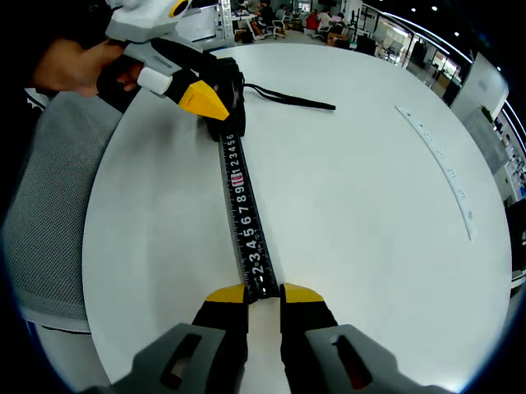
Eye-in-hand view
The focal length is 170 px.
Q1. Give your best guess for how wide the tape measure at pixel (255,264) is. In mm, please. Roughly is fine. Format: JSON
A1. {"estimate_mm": 22}

